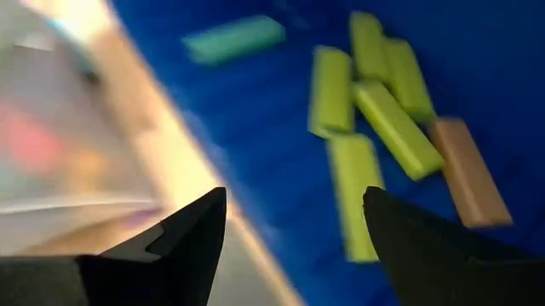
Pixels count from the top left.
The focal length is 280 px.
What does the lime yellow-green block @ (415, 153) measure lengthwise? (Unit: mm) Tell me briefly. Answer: 82 mm, roughly.
